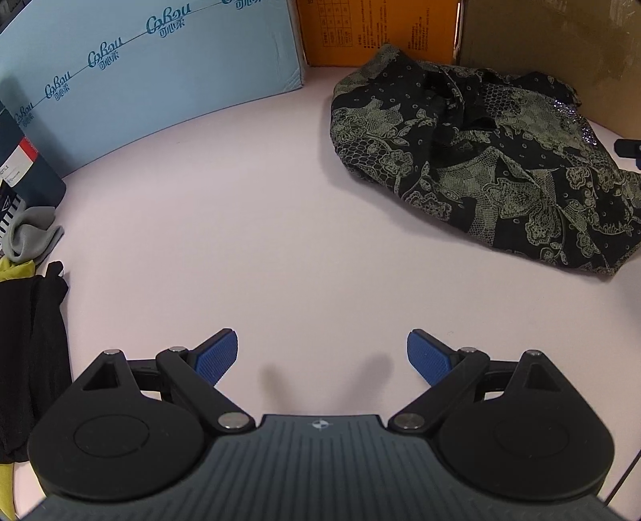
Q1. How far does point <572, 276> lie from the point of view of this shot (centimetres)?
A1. 16.8 centimetres.

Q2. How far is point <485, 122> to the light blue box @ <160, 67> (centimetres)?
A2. 35.4 centimetres.

